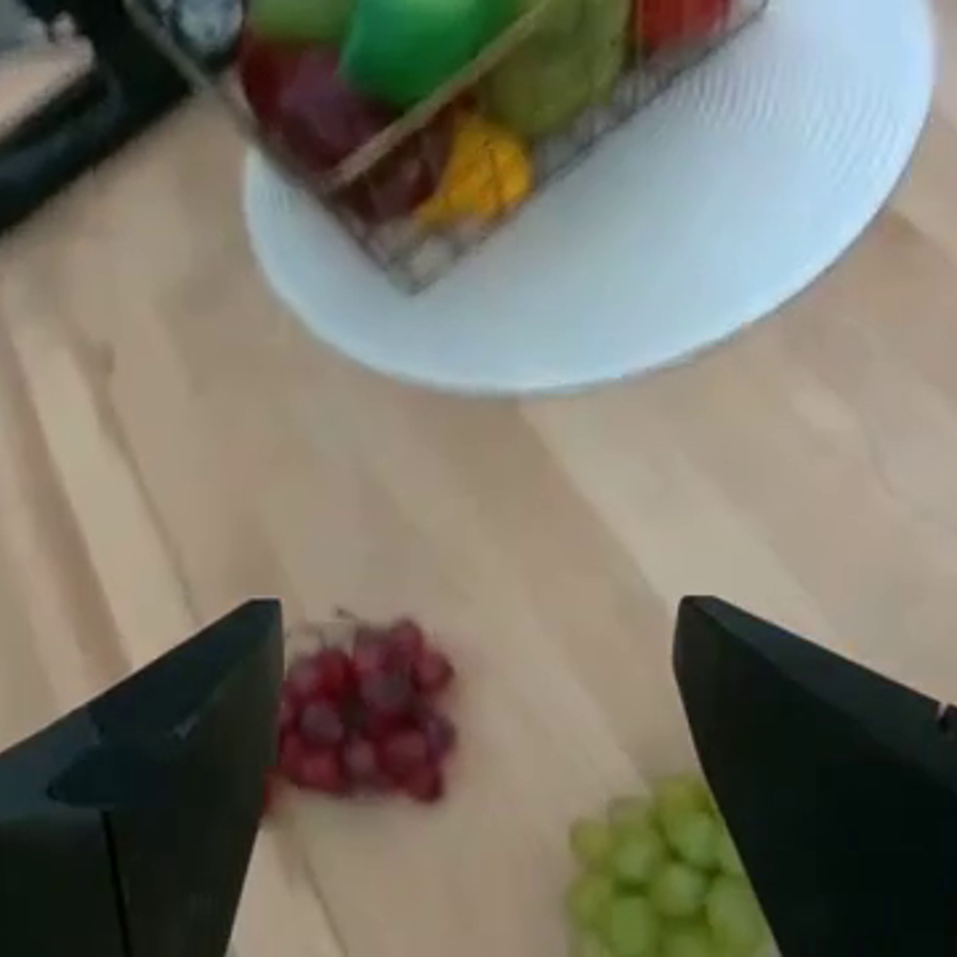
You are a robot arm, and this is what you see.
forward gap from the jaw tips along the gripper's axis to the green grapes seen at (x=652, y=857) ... 0.129 metres
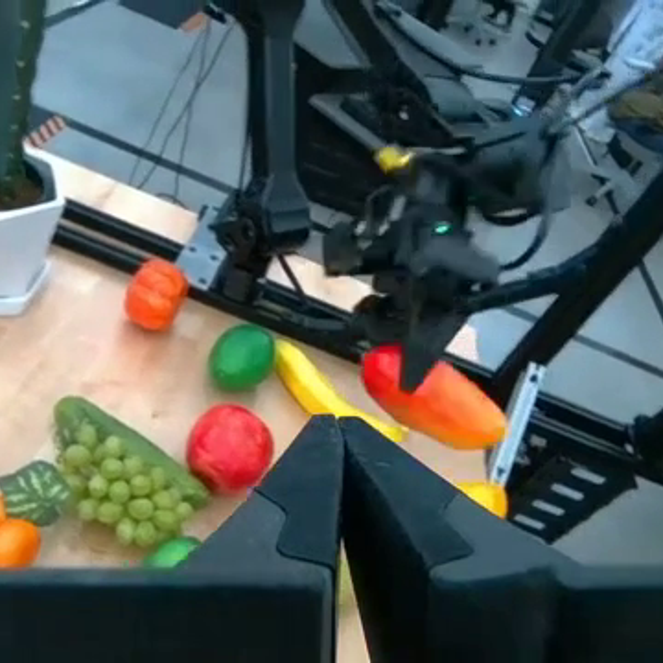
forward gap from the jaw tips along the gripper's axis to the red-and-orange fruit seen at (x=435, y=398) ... 0.313 metres
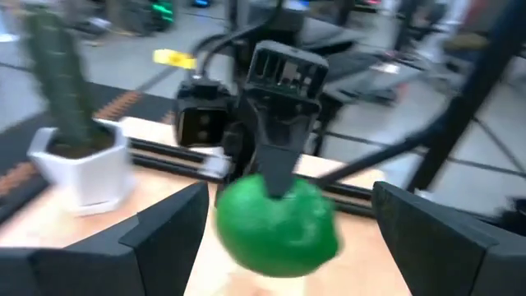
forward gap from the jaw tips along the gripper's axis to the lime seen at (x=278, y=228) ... 0.028 metres
